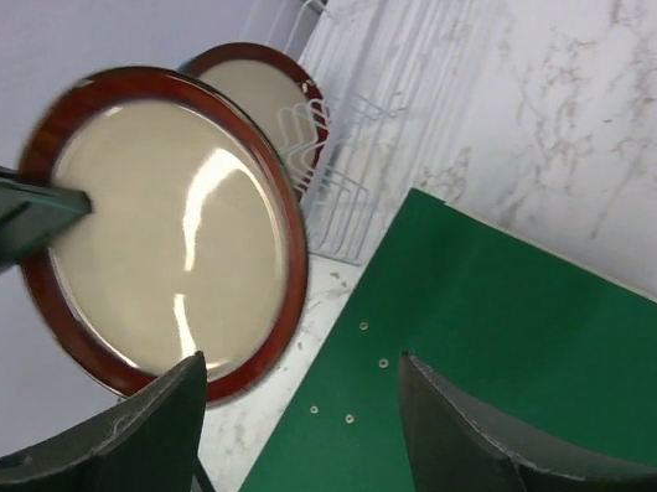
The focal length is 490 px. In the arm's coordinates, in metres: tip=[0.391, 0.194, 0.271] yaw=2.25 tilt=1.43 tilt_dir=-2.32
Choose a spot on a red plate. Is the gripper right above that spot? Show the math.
Red plate: pixel (104, 93)
Where the gripper would land: (592, 466)
Offset right in the image: about -0.106 m
Offset up in the image: about 0.179 m
Image right, in the arm's axes = (cos(yaw), sin(yaw)) = (cos(2.25), sin(2.25)) = (-0.628, 0.778)
Image up, in the arm's axes = (-sin(yaw), cos(yaw)) = (-0.778, -0.628)
Move = offset right * image right + offset up * image up = -0.106 * (-0.628, 0.778) + 0.179 * (-0.778, -0.628) = (-0.073, -0.195) m
New position = tip + move = (0.391, 0.194) + (-0.073, -0.195) = (0.318, -0.001) m
Distance to move = sqrt((-0.073)^2 + (-0.195)^2) = 0.208 m
Lined up (within 0.02 m)? 0.208 >= 0.02, so no
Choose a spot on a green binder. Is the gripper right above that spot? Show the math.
Green binder: pixel (578, 356)
Where the gripper would land: (592, 466)
Offset right in the image: about 0.019 m, after correcting for the viewing angle (in raw pixels, the point is left of the landing spot)
Offset up in the image: about 0.059 m
Image right, in the arm's axes = (cos(yaw), sin(yaw)) = (cos(2.25), sin(2.25)) = (-0.628, 0.778)
Image up, in the arm's axes = (-sin(yaw), cos(yaw)) = (-0.778, -0.628)
Move = offset right * image right + offset up * image up = 0.019 * (-0.628, 0.778) + 0.059 * (-0.778, -0.628) = (-0.058, -0.022) m
New position = tip + move = (0.391, 0.194) + (-0.058, -0.022) = (0.333, 0.172) m
Distance to move = sqrt((-0.058)^2 + (-0.022)^2) = 0.062 m
Lined up (within 0.02 m)? 0.062 >= 0.02, so no
